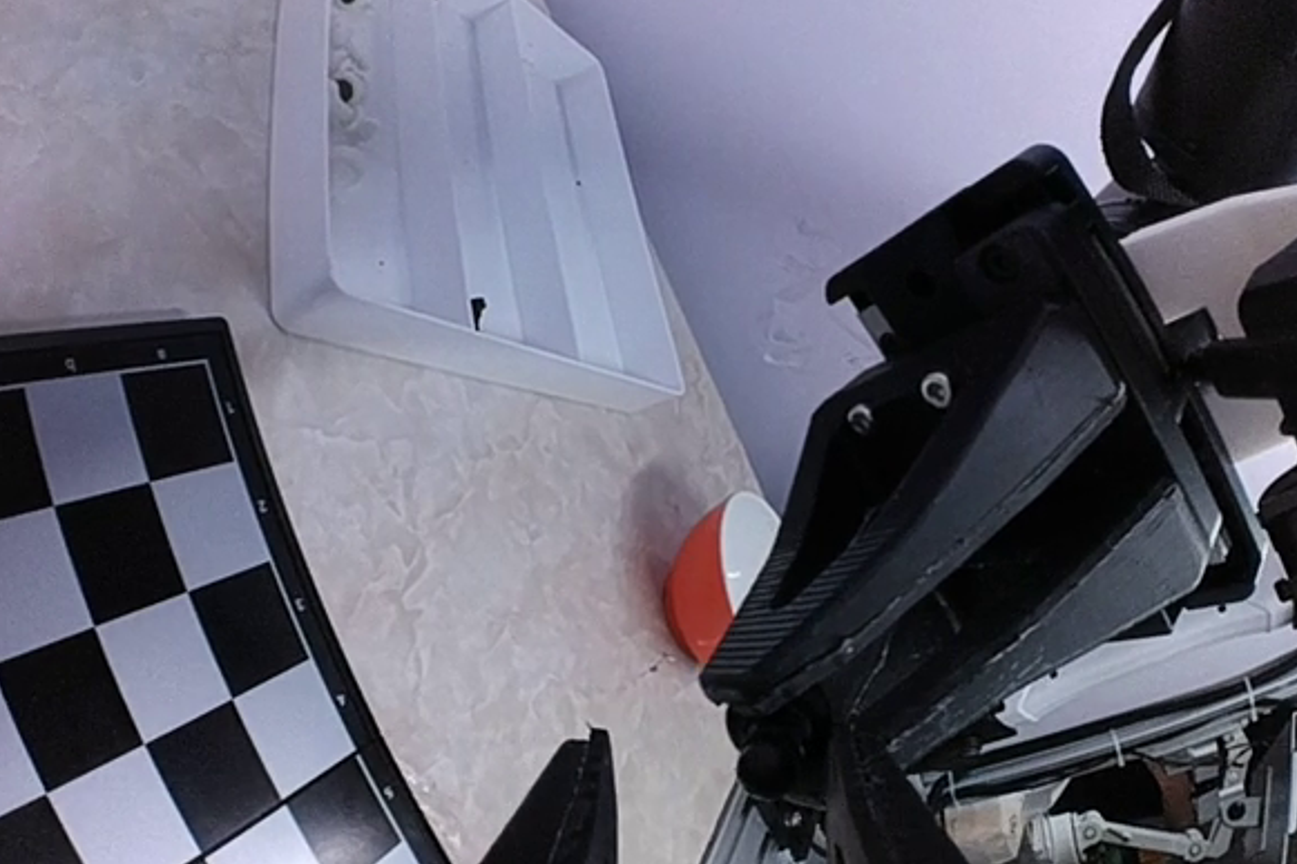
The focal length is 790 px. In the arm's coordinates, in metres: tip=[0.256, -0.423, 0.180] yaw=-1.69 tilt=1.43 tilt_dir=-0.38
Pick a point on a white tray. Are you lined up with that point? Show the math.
White tray: pixel (447, 177)
Where the gripper would land if lowered straight down: (184, 813)
Offset right in the image ≈ -0.007 m, ignoring height (the point only appears right of the landing spot because of the viewpoint)
Offset up in the image ≈ 0.278 m
Image right, in the arm's axes = (cos(yaw), sin(yaw)) = (cos(-1.69), sin(-1.69)) = (-0.119, -0.993)
Image up, in the arm's axes = (-sin(yaw), cos(yaw)) = (0.993, -0.119)
Move = offset right × image right + offset up × image up = -0.007 × (-0.119, -0.993) + 0.278 × (0.993, -0.119) = (0.277, -0.026) m
Target = tip + move = (0.256, -0.423) + (0.277, -0.026) = (0.533, -0.449) m
Length of the move = √(0.277² + (-0.026)²) = 0.278 m
Lined up (within 0.02 m)? 0.278 ≥ 0.02, so no
